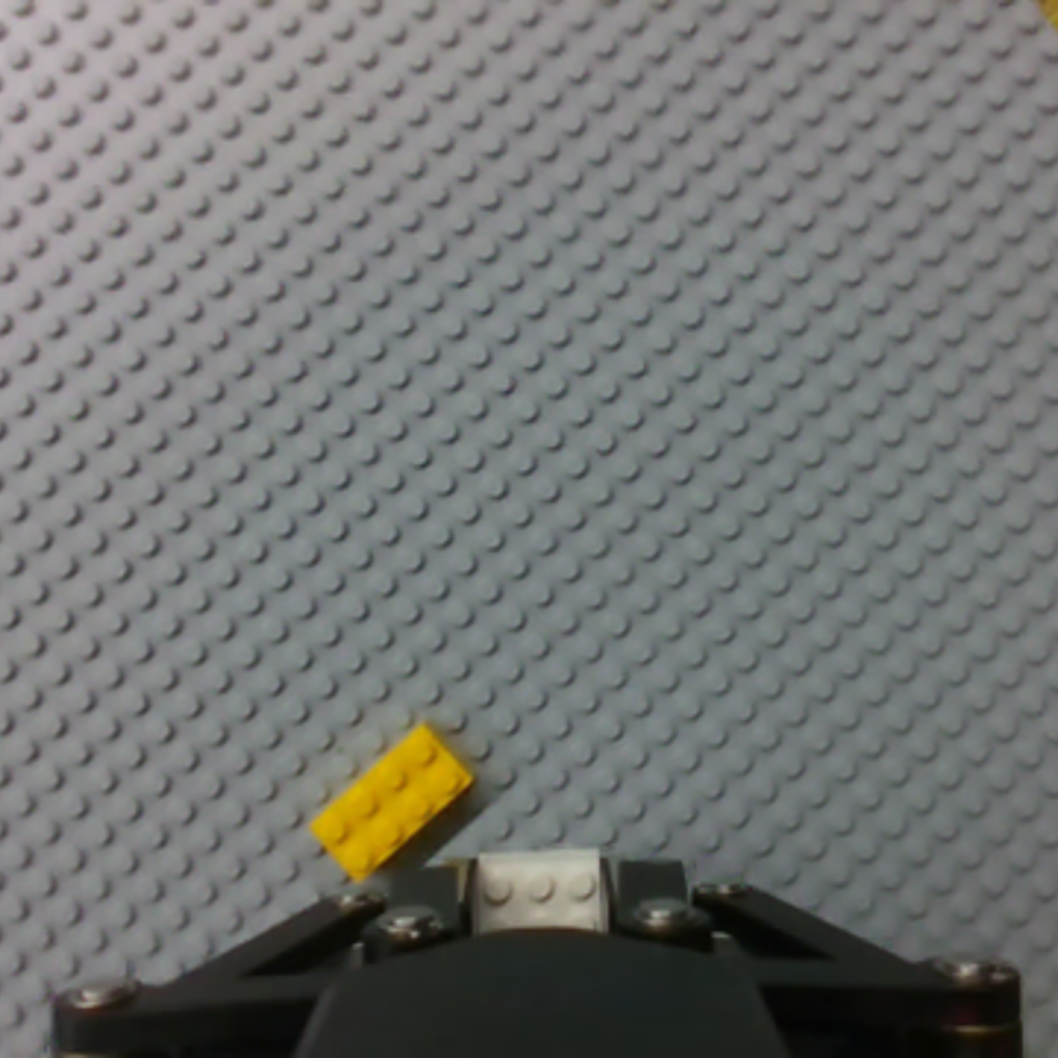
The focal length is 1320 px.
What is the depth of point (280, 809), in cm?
28.5
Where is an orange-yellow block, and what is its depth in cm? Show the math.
Pixel: (418, 777)
Opposite edges: (332, 855), (448, 752)
Size in the image = √((448 - 332)² + (855 - 752)²) = 155 px
True size ≈ 3.2 cm
Distance from the camera = focal length · true size / size in the image = 1320 · 3.2 / 155 = 27.3 cm
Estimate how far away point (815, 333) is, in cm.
28.6
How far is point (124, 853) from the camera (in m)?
0.284
